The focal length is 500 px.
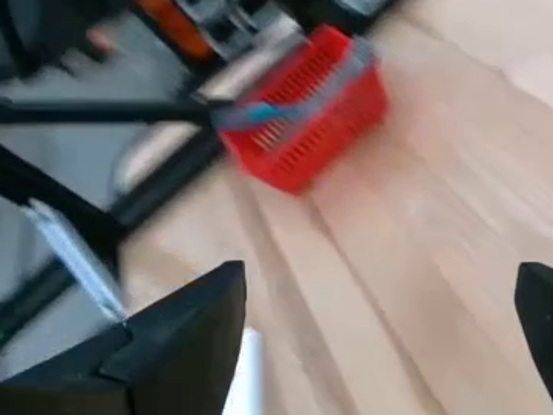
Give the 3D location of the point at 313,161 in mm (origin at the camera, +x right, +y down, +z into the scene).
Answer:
(34, -41, 439)

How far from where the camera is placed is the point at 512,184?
0.320 m

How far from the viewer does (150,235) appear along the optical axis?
59.1 centimetres

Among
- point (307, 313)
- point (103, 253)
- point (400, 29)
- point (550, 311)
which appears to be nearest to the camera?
point (550, 311)

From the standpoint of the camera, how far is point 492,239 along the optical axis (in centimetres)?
30.8

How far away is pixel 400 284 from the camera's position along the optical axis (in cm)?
33.4

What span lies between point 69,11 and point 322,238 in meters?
0.260

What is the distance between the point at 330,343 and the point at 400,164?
15.5 cm

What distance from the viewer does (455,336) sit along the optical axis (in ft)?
0.947

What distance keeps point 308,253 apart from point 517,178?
17.3cm

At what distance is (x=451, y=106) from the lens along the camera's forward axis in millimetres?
399

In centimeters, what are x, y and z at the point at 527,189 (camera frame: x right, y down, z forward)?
(16.7, -1.2, 31.1)

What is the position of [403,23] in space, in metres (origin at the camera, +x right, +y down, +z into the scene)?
(0.137, -0.197, 0.513)

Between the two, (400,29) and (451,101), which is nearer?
(451,101)

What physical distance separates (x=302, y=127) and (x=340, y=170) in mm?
56

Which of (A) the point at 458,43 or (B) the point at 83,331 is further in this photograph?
(B) the point at 83,331

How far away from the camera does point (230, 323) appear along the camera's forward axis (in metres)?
0.095

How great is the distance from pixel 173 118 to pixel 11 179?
6.80 inches

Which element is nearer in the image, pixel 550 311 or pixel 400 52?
pixel 550 311

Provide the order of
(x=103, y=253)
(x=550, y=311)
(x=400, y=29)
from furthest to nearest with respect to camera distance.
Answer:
(x=103, y=253) → (x=400, y=29) → (x=550, y=311)

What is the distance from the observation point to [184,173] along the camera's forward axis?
0.591 meters

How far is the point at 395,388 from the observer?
29.5 cm

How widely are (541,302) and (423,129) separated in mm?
334
